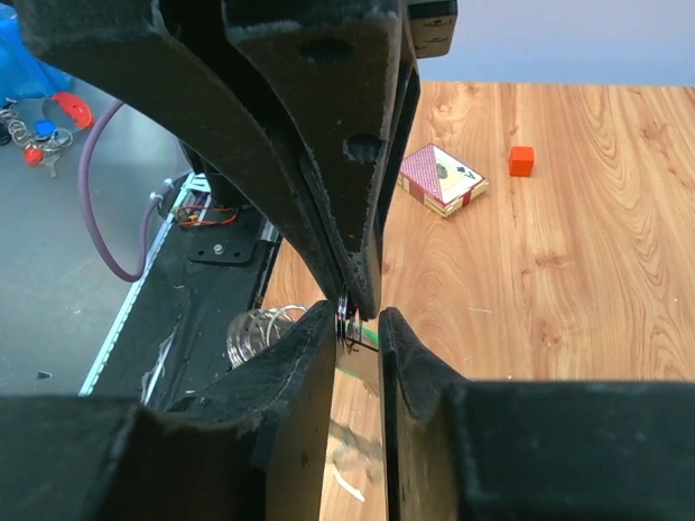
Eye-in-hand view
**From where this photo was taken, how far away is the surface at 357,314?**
155 mm.

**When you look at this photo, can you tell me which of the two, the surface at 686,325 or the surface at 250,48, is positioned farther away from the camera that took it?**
The surface at 686,325.

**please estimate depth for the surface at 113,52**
66 mm.

